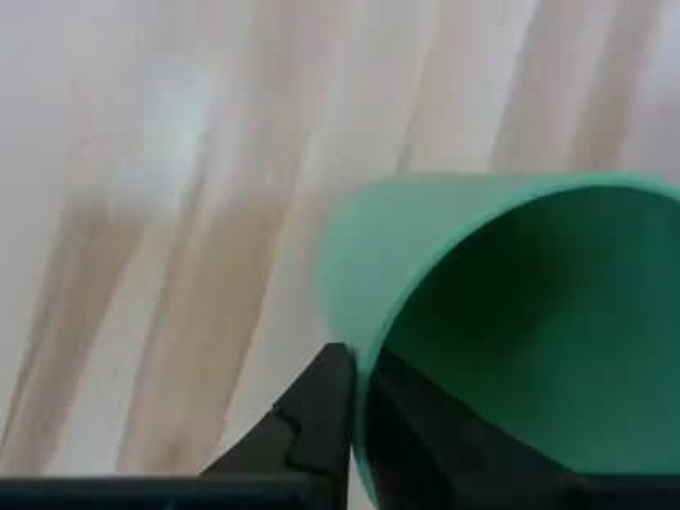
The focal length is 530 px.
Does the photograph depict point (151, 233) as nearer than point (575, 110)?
Yes

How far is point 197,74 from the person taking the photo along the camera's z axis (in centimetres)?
22.0

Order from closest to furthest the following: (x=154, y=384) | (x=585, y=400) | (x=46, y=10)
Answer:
1. (x=585, y=400)
2. (x=46, y=10)
3. (x=154, y=384)

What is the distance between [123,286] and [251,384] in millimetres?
73

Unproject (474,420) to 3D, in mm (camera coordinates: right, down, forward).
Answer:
(18, 22, 72)

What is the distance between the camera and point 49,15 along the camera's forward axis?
19.7 cm

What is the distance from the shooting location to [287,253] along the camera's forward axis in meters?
0.242

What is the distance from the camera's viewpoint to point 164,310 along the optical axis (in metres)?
0.224

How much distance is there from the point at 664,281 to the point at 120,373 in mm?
198

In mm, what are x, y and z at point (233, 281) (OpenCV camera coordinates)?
(-48, 12, 234)

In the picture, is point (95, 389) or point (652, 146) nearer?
point (95, 389)

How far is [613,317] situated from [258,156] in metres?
0.153

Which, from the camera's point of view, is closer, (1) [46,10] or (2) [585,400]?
(2) [585,400]

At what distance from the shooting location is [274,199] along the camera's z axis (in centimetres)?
23.7

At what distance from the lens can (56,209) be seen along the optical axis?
0.204 m

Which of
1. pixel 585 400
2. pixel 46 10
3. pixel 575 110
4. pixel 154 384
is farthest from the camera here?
pixel 575 110

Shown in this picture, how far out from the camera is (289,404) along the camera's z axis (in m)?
0.076

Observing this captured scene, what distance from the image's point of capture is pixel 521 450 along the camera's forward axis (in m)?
0.064

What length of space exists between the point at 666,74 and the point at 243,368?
28.6cm

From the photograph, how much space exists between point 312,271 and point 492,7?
0.516 ft

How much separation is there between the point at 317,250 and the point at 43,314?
119 mm

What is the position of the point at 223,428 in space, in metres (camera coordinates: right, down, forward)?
(-0.054, 0.080, 0.239)

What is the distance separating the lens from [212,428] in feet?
0.777
